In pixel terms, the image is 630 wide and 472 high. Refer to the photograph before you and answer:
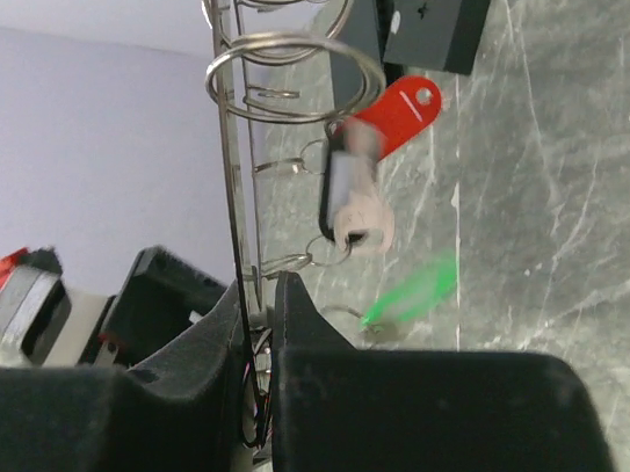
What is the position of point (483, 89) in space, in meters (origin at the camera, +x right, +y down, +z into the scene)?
(0.128, -0.112, 0.386)

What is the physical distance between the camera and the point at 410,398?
33 millimetres

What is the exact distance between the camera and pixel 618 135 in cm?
28.8

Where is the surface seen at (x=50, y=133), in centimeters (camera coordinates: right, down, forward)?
(-41.2, -15.9, 75.7)

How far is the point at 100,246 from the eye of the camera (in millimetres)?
780

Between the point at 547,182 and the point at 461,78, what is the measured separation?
12.7 cm

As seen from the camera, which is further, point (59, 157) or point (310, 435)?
point (59, 157)

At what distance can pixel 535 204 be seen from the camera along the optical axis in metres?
0.340

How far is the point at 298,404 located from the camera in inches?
1.28

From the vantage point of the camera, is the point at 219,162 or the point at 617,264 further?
the point at 219,162

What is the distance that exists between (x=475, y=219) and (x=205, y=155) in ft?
1.884

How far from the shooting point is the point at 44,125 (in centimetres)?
75.4

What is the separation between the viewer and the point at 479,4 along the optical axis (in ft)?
1.246

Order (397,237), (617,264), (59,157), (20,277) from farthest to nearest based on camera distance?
(59,157) > (397,237) > (617,264) > (20,277)

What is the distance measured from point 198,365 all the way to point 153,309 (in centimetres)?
23.9

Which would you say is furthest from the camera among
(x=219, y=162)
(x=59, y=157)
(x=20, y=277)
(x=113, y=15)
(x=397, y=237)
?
(x=219, y=162)

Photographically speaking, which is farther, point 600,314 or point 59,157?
point 59,157

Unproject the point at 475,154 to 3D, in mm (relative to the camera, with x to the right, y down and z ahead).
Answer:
(124, -63, 394)

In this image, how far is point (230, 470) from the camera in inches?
2.55

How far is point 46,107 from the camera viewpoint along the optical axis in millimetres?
756

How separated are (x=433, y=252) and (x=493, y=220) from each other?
0.073 meters

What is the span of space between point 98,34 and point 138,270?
0.619 m

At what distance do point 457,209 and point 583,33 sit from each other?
15.3 cm
